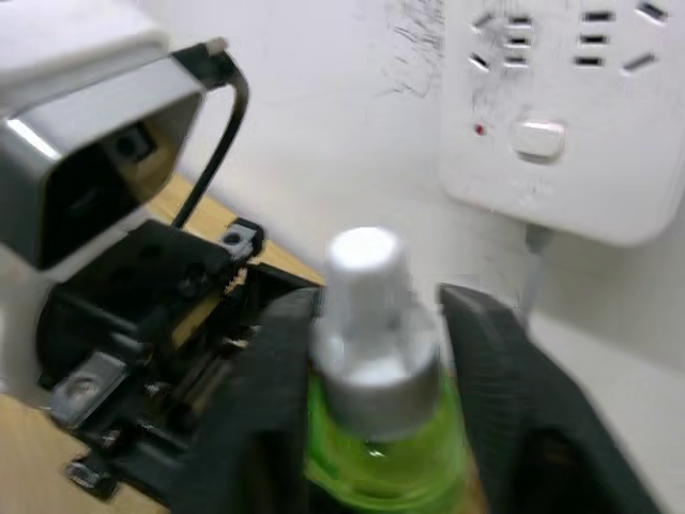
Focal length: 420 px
Would you say the white cap at pixel (367,267) is behind the spot at pixel (60,324), depth-wise, from the camera's view? Yes or no?
No.
Say whether the spot at pixel (44,96) sits closer to the lens than the spot at pixel (600,33) does. Yes or no?
Yes.
Distance, the spot at pixel (335,46) to the white cap at pixel (367,267)? No need to be exact.
26 cm.
how far the spot at pixel (600,33) from the spot at pixel (499,110)
No need to be exact.
4 cm.
the camera and the spot at pixel (368,341) less than 5.8 cm apart? Yes or no?
No.
Do you think the spot at pixel (335,46) or the spot at pixel (499,110) is closer to the camera?
The spot at pixel (499,110).
How far is it from the spot at pixel (44,96) over to the spot at pixel (99,291)? No need to be exact.
6 cm.
